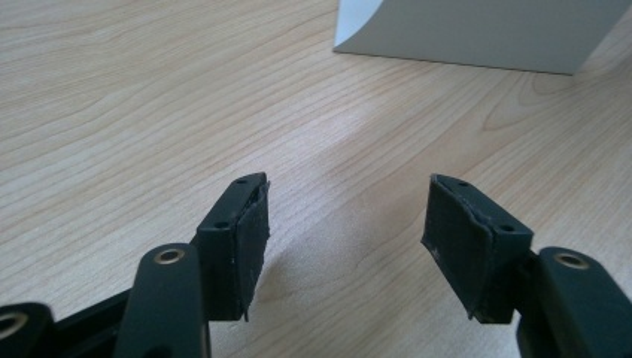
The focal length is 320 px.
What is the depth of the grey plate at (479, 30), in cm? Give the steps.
Physical size ≈ 13.9 cm
Edge pixels: (334, 38), (604, 38)
Apparent size = 604 − 334 = 270 px
Depth = focal length × physical size ÷ apparent size = 320 × 13.9 ÷ 270 = 16.5 cm
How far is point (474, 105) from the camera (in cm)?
16.5
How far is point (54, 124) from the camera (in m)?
0.15
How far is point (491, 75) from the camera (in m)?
0.18
